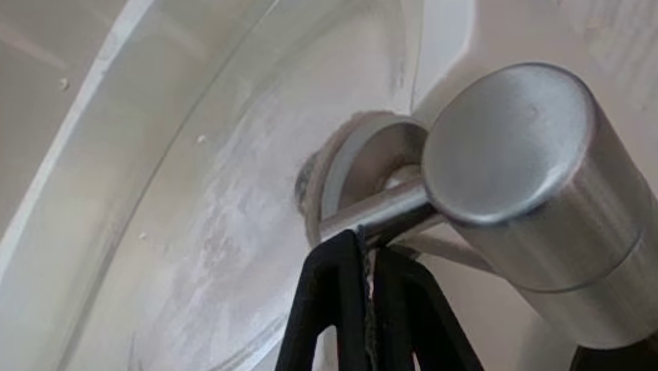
Next: depth of the spot at pixel (438, 97) minus depth of the brushed-steel dispenser tap near (548, 198). No need to be exact. Tell me briefly.

Just about 71 mm.

Please compare the spot at pixel (481, 11) and the spot at pixel (629, 298) and say which is nearer to the camera. Tell me briefly.

The spot at pixel (629, 298), I think.

What's the distance to the spot at pixel (510, 218) from the camera position? No need to be exact. Tell me briefly.

Looks like 102 mm.

What's the camera's distance to the spot at pixel (359, 149)? No need to be exact. Answer in a sentence.

The depth is 143 mm.

How far from the brushed-steel dispenser tap near (548, 198) is the spot at pixel (359, 149)? No need to be exact. Tell me briefly.

48 mm

How far away does the spot at pixel (559, 293) sit from the point where this was shot? No need to be exact. Answer in a sentence.

I'd say 116 mm.

